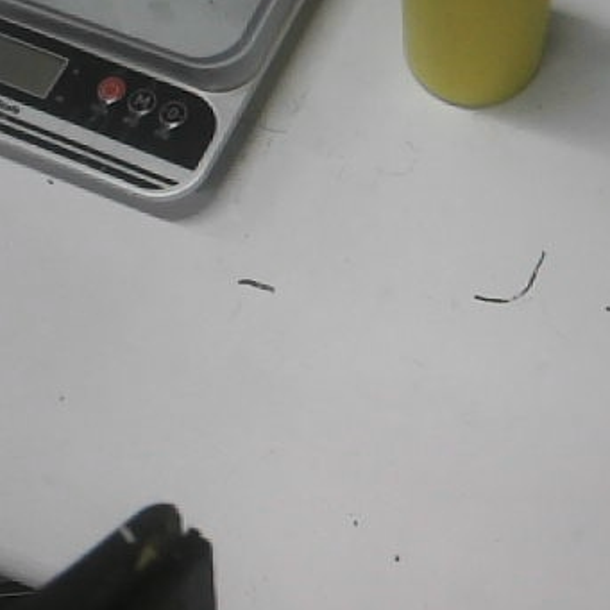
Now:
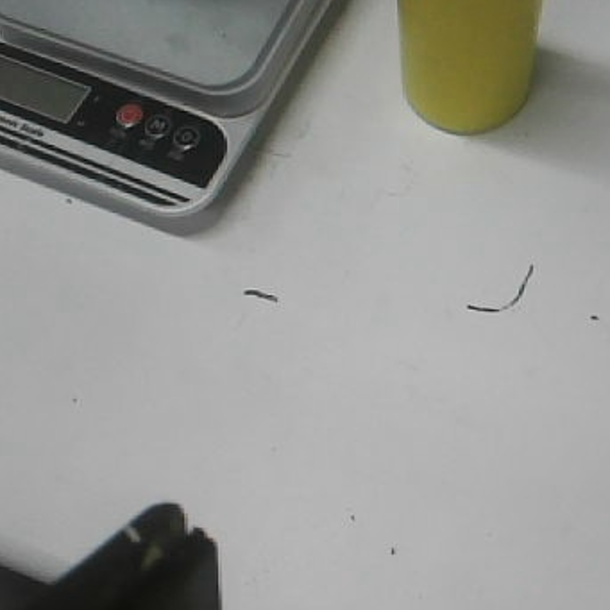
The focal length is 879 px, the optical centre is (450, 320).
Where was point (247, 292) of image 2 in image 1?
[241, 282]
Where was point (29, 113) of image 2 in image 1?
[4, 87]
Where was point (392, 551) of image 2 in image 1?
[396, 558]
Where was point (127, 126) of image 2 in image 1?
[109, 101]
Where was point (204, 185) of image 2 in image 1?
[193, 166]
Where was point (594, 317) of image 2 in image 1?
[609, 308]
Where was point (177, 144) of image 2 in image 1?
[164, 121]
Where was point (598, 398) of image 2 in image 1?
out of view
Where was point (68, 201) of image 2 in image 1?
[49, 181]
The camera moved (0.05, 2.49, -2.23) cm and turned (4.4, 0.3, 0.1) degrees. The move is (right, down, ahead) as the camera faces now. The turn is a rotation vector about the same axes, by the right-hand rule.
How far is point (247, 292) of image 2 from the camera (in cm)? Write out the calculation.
In image 1: (241, 282)
Lens distortion: small
Without the rotation = (241, 282) rotated by (-4.4, -0.3, -0.1) degrees = (236, 350)
Parallax in y = 350 - 292 = 58 px
Pixels from centre = 350 - 320 = 30 px
Depth = (focal length × move down - pixels from centre × move ahead) / parallax = (879 × 2.49 - 30 × (-2.23)) / 58 = (2188.71 - (-66.9)) / 58 = 2255.61 / 58 = 38.9 cm
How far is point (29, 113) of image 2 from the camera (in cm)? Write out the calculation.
In image 1: (4, 87)
Lens distortion: small
Without the rotation = (4, 87) rotated by (-4.4, -0.3, -0.1) degrees = (6, 158)
Parallax in y = 158 - 113 = 45 px
Pixels from centre = 158 - 320 = -162 px
Depth = (focal length × move down - pixels from centre × move ahead) / parallax = (879 × 2.49 - (-162) × (-2.23)) / 45 = (2188.71 - 361.26) / 45 = 1827.45 / 45 = 40.6 cm
